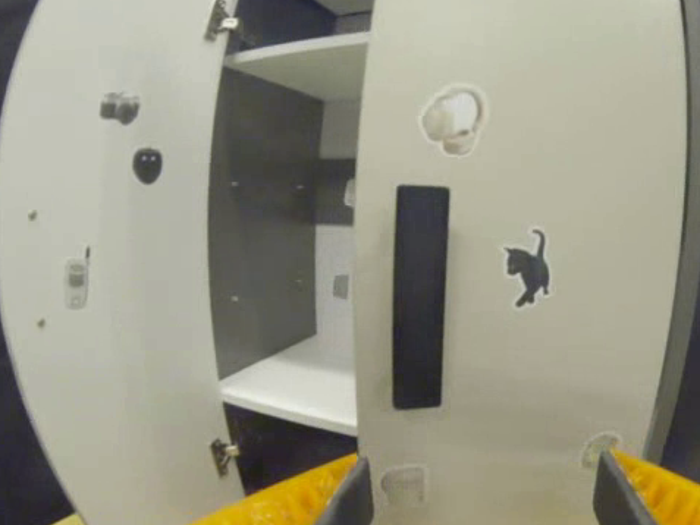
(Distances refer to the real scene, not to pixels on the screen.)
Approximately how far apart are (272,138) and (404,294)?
1.346ft

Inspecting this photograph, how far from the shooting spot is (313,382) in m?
0.582

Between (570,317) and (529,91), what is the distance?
190 millimetres

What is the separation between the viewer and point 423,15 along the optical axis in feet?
0.915

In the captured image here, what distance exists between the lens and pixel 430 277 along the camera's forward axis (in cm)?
29.5

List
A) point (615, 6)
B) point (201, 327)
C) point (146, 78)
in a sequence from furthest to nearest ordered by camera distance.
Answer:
1. point (201, 327)
2. point (146, 78)
3. point (615, 6)

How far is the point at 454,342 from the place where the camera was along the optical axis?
31.6 centimetres

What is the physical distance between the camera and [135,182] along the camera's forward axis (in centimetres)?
41.8

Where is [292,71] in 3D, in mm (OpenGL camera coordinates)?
(-85, 269, -548)

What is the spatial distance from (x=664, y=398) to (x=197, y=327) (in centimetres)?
49.0

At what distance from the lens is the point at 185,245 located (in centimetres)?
49.6

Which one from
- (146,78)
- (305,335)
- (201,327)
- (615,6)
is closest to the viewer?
(615,6)

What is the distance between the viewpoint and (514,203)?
303 millimetres

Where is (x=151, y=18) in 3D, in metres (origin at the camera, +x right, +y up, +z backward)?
(-0.213, 0.263, -0.373)

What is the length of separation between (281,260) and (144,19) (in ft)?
1.377

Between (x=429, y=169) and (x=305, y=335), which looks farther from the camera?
(x=305, y=335)

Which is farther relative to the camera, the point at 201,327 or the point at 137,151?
the point at 201,327

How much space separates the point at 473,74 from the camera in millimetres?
288

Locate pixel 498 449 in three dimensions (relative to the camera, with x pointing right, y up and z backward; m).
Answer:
(0.109, -0.168, -0.329)

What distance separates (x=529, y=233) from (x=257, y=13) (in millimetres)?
471

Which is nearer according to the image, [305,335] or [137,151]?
[137,151]

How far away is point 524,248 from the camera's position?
30.8 centimetres

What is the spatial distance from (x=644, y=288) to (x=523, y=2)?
0.269 m
